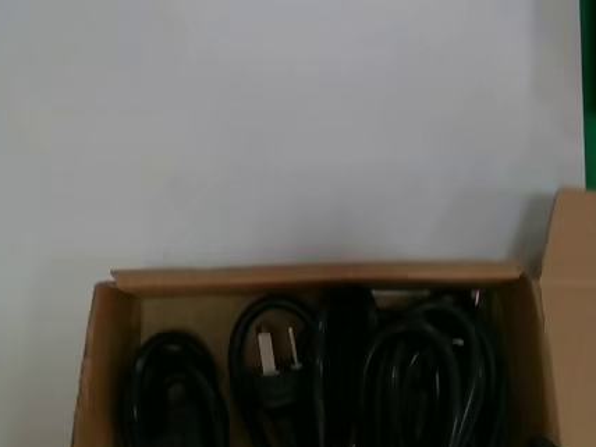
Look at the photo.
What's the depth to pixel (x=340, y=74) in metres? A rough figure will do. around 0.31 metres
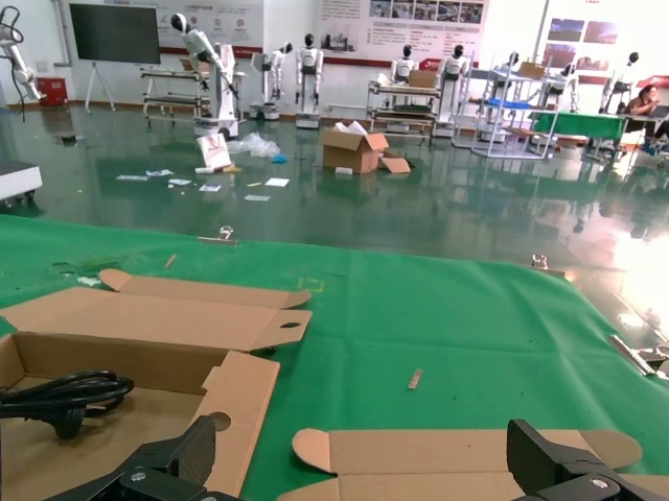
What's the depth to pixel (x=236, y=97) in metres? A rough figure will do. around 4.95 metres
